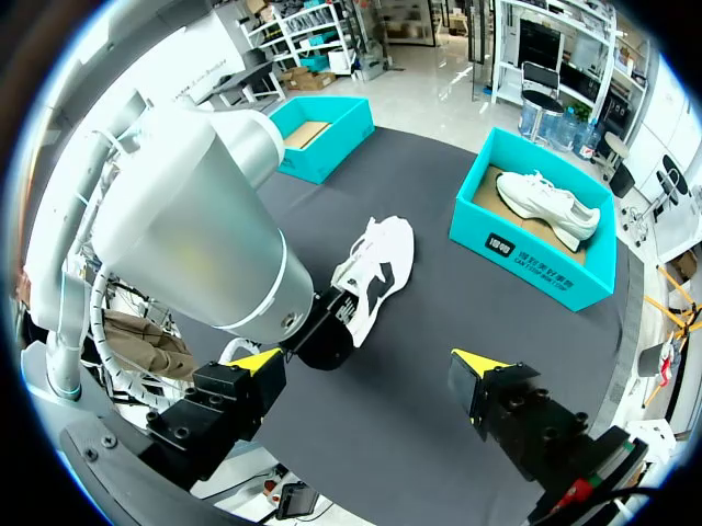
> So how far away from us is the teal shoebox at x=532, y=258 in this picture?
The depth is 35.4 centimeters.
> Find the depth of the spot at pixel x=296, y=93.
It's 279.4 centimeters away.
> Find the difference in distance from the camera, the spot at pixel x=382, y=124 versus the spot at pixel x=491, y=145.
Roughly 145.4 centimeters.
> depth of the spot at pixel x=538, y=332
Its depth is about 37.6 centimeters.
> Who's closer to the camera, the spot at pixel x=396, y=87 or the spot at pixel x=395, y=382?
I'd say the spot at pixel x=395, y=382.
> Estimate how far from the lens the spot at pixel x=359, y=363 is.
The camera is 43.5 centimeters from the spot at pixel x=359, y=363.
> Give me the direct distance from the teal shoebox at x=532, y=258 to the spot at pixel x=491, y=145.
Straight line: 33.0 centimeters.
